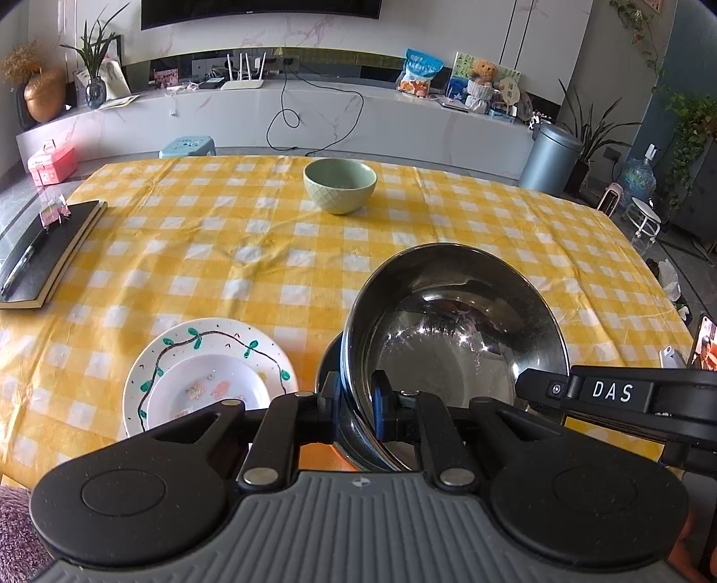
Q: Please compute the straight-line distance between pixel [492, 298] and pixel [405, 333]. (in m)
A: 0.053 m
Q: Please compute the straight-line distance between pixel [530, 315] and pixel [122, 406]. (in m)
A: 0.283 m
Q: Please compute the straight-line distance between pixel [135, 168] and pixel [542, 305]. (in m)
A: 0.631 m
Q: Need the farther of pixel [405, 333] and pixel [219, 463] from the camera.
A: pixel [405, 333]
